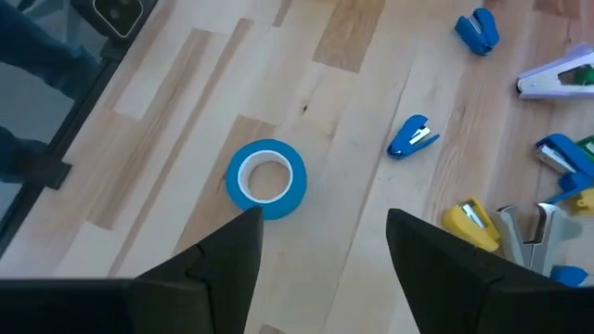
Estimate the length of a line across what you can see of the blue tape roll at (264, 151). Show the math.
Actual size: about 6.4 cm
Opposite edges: (230, 162), (304, 193)
Size in pixels = sqrt((304 - 230)^2 + (193 - 162)^2) = 80 px
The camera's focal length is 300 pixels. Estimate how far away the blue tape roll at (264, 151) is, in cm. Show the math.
Distance from the camera = focal length * actual size / size in pixels = 300 * 6.4 / 80 = 24.0 cm
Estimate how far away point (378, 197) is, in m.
0.244
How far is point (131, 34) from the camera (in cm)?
30.3
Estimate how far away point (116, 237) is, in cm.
25.4
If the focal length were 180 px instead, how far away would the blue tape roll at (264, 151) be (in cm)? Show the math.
Distance from the camera = focal length * actual size / size in pixels = 180 * 6.4 / 80 = 14.4 cm
